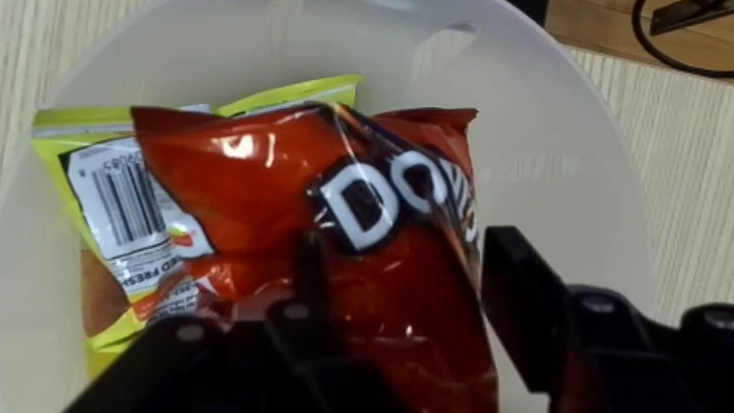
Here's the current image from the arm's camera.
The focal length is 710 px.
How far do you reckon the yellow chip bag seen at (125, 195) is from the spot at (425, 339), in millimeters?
The real-world distance between the yellow chip bag seen at (125, 195) and the spot at (425, 339) is approximately 92 mm.
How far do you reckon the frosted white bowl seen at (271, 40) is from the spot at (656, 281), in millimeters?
The real-world distance between the frosted white bowl seen at (271, 40) and the spot at (656, 281) is approximately 216 mm.
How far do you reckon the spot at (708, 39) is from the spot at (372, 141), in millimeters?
The real-world distance between the spot at (708, 39) and the spot at (372, 141) is approximately 1288 mm.
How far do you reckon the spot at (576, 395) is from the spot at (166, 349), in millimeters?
The real-world distance between the spot at (576, 395) and the spot at (166, 349) is approximately 65 mm.
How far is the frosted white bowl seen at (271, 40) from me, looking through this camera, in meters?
The distance between the lens and the frosted white bowl seen at (271, 40) is 0.248 m.
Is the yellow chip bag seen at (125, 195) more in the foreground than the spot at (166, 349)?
no
